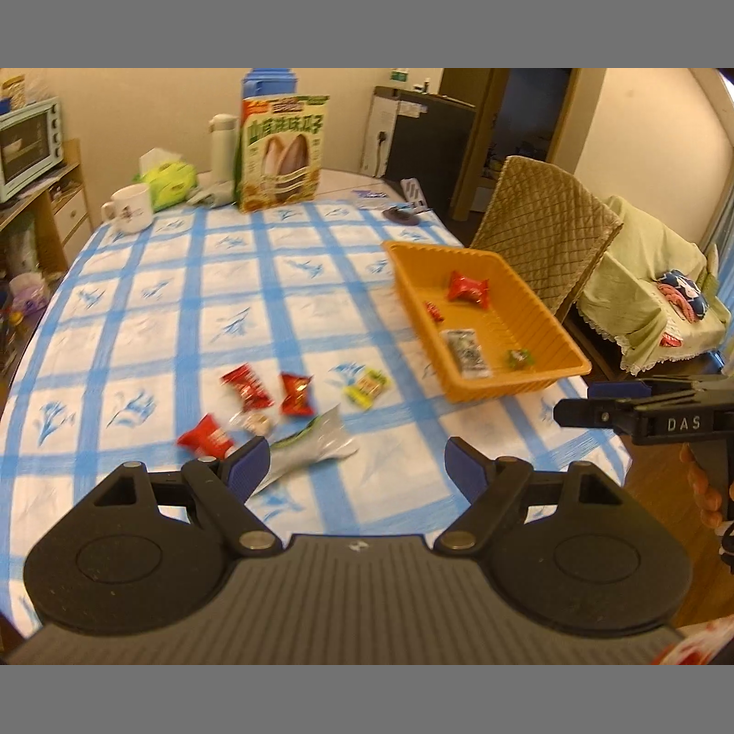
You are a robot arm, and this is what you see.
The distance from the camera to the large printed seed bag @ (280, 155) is 0.59 meters.
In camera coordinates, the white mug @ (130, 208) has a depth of 0.50 meters.
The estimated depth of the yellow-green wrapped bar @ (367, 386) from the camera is 0.36 meters.
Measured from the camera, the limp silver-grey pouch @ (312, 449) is 0.29 meters away.
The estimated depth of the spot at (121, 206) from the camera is 0.49 meters.
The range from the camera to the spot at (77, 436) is 0.26 meters.
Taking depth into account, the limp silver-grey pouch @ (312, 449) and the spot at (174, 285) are 0.34 meters apart.
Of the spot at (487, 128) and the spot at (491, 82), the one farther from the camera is the spot at (487, 128).
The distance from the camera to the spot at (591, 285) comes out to 1.67 meters.
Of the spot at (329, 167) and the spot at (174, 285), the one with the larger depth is the spot at (329, 167).
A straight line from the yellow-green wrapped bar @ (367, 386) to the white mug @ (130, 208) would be 0.56 meters long.
